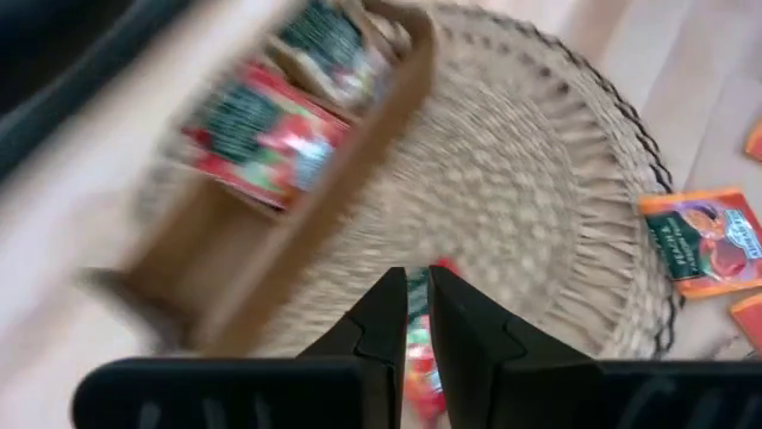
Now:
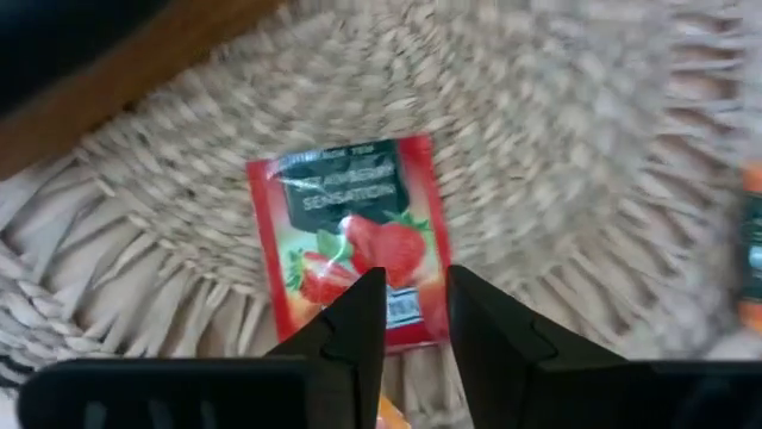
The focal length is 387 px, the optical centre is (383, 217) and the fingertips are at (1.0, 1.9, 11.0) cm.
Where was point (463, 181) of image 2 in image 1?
[478, 273]
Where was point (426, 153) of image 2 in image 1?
[451, 265]
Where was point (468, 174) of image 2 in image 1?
[479, 268]
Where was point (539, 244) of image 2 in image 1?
[537, 293]
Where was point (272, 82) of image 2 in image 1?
[352, 258]
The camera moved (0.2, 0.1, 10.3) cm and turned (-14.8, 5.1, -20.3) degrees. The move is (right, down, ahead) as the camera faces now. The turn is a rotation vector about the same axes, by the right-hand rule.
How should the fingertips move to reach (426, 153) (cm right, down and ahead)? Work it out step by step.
Same point in image 1: (451, 265)
Lens distortion: small
Without the rotation = (451, 265) rotated by (14.8, -5.1, 20.3) degrees = (413, 181)
Parallax in y = 181 − 153 = 28 px
Pixels from centre = 181 − 217 = -36 px
Depth = (focal length × move down − pixels from centre × move ahead) ÷ parallax = (387 × 0.1 − (-36) × 10.3) ÷ 28 = (38.7 − (-370.8)) ÷ 28 = 409.5 ÷ 28 = 14.6 cm
Right of the camera = (x − centre x) × depth ÷ focal length = (426 − 383) × 14.6 ÷ 387 = 1.6 cm
Down from the camera = (y − centre y) × depth ÷ focal length = (153 − 217) × 14.6 ÷ 387 = -2.4 cm
From the fingertips = (right, down, depth) − fingertips = (1.6, -2.4, 14.6) − (1.0, 1.9, 11.0) = (0.6, -4.3, 3.6) cm
Between the fingers? no
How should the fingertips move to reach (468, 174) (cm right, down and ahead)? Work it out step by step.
Same point in image 1: (479, 268)
Lens distortion: small
Without the rotation = (479, 268) rotated by (14.8, -5.1, 20.3) degrees = (437, 193)
Parallax in x = 437 − 468 = -31 px
Pixels from centre = 437 − 383 = 54 px
Depth = (focal length × move right − pixels from centre × move ahead) ÷ parallax = (387 × 0.2 − 54 × 10.3) ÷ (-31) = (77.4 − 556.2) ÷ (-31) = -478.8 ÷ (-31) = 15.4 cm
Right of the camera = (x − centre x) × depth ÷ focal length = (468 − 383) × 15.4 ÷ 387 = 3.4 cm
Down from the camera = (y − centre y) × depth ÷ focal length = (174 − 217) × 15.4 ÷ 387 = -1.7 cm
From the fingertips = (right, down, depth) − fingertips = (3.4, -1.7, 15.4) − (1.0, 1.9, 11.0) = (2.4, -3.6, 4.4) cm
Between the fingers? no
